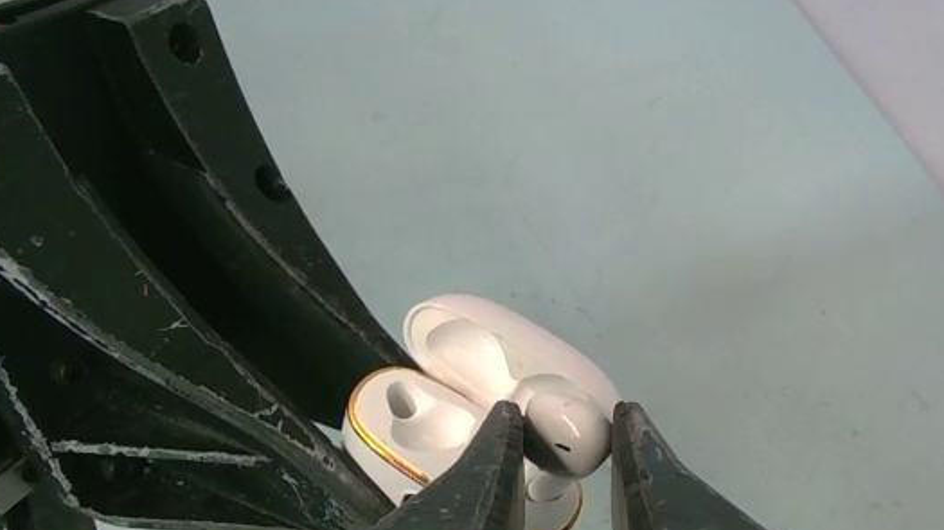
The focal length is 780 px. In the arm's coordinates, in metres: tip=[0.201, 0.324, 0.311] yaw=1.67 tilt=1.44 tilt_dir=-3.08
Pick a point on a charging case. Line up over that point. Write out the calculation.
Charging case: pixel (416, 412)
Where the gripper would land: (568, 421)
Gap right in the picture ≈ -0.027 m
Gap up in the picture ≈ 0.008 m
Picture right, in the arm's axes = (cos(yaw), sin(yaw)) = (cos(1.67), sin(1.67)) = (-0.099, 0.995)
Picture up, in the arm's axes = (-sin(yaw), cos(yaw)) = (-0.995, -0.099)
Move = gap right * picture right + gap up * picture up = -0.027 * (-0.099, 0.995) + 0.008 * (-0.995, -0.099) = (-0.005, -0.028) m
New position = tip + move = (0.201, 0.324) + (-0.005, -0.028) = (0.196, 0.296) m
Distance to move = sqrt((-0.005)^2 + (-0.028)^2) = 0.028 m
Lined up before moving (within 0.02 m)? 0.028 >= 0.02, so no
